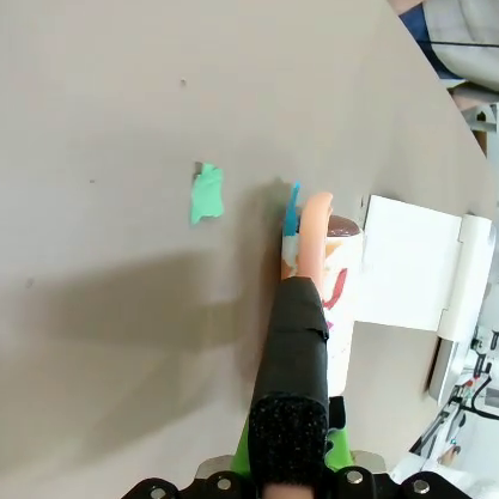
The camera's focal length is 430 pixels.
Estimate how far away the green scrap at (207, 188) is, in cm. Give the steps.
Physical size ≈ 2.5 cm
Edges: (207, 163), (207, 218)
Size in pixels = 218 − 163 = 55 px
Depth = focal length × physical size ÷ size in pixels = 430 × 2.5 ÷ 55 = 19.5 cm
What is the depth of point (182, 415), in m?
0.214
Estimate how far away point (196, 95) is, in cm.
16.9
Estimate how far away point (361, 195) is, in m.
0.318
